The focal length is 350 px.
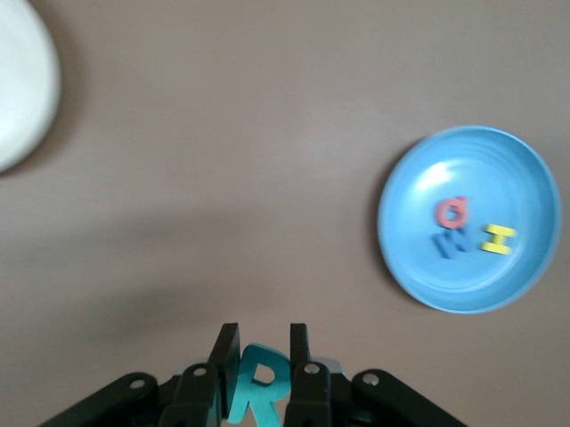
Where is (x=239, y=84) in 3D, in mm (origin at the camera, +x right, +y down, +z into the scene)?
(-49, -134, 352)

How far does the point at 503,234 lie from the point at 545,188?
0.064 metres

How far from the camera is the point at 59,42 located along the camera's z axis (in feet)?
1.094

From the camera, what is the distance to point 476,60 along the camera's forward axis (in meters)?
0.372

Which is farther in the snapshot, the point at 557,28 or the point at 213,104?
the point at 557,28

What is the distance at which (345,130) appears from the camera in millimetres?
365

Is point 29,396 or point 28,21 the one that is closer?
point 28,21

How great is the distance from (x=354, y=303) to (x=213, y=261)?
160 millimetres

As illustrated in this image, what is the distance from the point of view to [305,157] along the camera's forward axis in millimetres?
363

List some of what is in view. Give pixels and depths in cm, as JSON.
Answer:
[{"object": "blue plate", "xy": [468, 218], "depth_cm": 37.8}]

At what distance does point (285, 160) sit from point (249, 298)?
0.499 feet

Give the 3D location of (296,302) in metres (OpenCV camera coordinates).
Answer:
(0.010, 0.096, 0.375)

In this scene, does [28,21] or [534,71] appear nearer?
[28,21]

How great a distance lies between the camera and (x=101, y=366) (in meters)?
0.362

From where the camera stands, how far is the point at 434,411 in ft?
0.307

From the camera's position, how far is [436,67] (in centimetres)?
36.9

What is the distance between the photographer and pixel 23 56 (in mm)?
325

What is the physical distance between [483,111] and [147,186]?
0.370 meters
